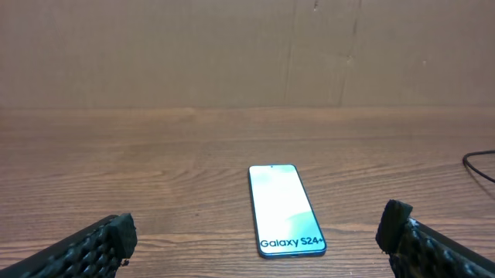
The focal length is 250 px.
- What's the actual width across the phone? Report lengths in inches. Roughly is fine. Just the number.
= 3
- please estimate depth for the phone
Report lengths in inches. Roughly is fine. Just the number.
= 11
